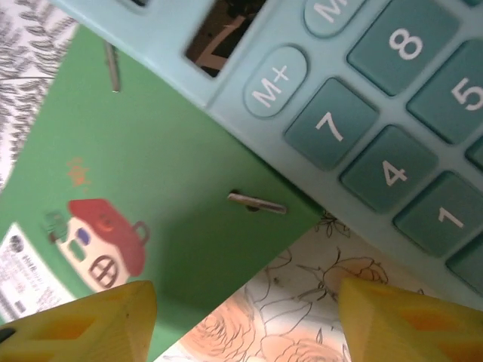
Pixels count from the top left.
Is the list [the green book, the calculator] already sorted by image x from largest to smallest, with x growing rightward?
=> No
A tool is carried from the green book straight over to the calculator. Does it head left or right in the picture?
=> Right
If objects in the photo were listed from top to bottom, which of the calculator or the green book would come later?
=> The green book
